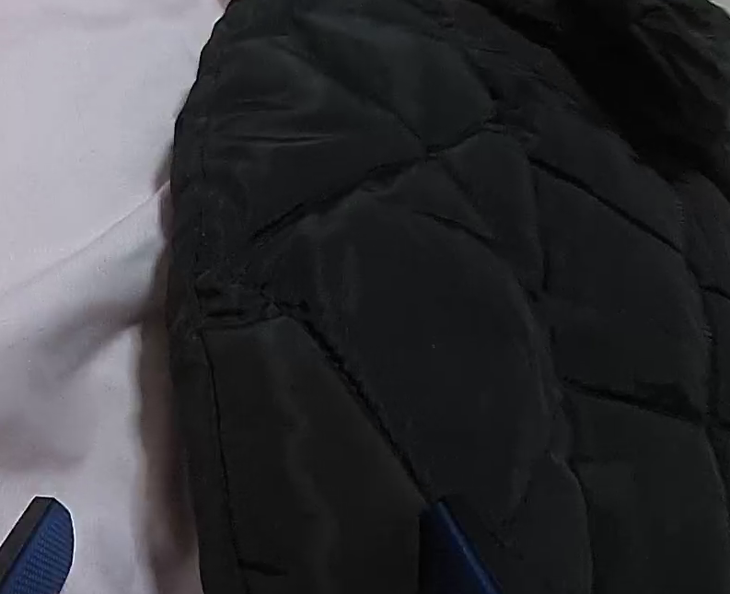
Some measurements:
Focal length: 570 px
- What is the distance between the camera and the point at (474,175)?
Options: 177 millimeters | 96 millimeters | 52 millimeters | 28 millimeters
- 177 millimeters
- Quick one: depth of the point at (3,286)?
Options: 486 millimeters | 236 millimeters | 115 millimeters | 56 millimeters
- 115 millimeters
- How far does the camera sit from the point at (160,553)?
Options: 387 millimeters | 212 millimeters | 704 millimeters | 117 millimeters
- 117 millimeters
- depth of the point at (352,312)
Options: 225 millimeters | 126 millimeters | 714 millimeters | 401 millimeters
- 126 millimeters
- distance the point at (179,495) and the point at (353,584)
Options: 51 millimeters | 12 millimeters | 25 millimeters | 6 millimeters
- 51 millimeters
- In terms of depth, which comes first from the camera: the point at (252,495) or the point at (179,495)?
Options: the point at (179,495) | the point at (252,495)
- the point at (252,495)
- Tell me how far into the scene the point at (353,584) sits, measured from the camera.
Options: 179 millimeters | 101 millimeters
- 101 millimeters
